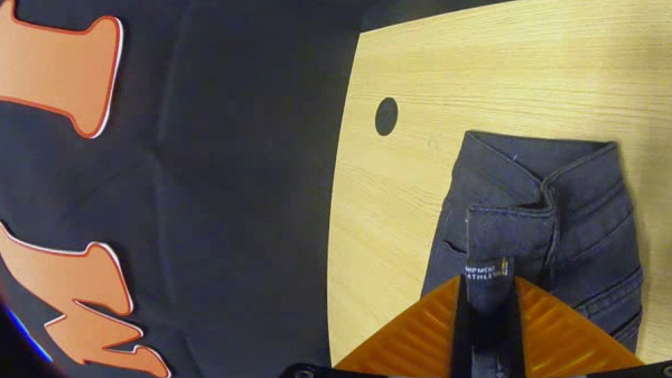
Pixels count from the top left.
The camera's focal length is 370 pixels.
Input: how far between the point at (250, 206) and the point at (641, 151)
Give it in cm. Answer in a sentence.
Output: Measured point to point, the point at (250, 206) and the point at (641, 151) are 52.8 cm apart.
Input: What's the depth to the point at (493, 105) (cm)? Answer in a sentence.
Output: From the viewpoint of this photo, the point at (493, 105) is 32.2 cm away.
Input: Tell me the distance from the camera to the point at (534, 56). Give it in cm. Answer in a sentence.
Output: The estimated depth of the point at (534, 56) from the camera is 27.4 cm.
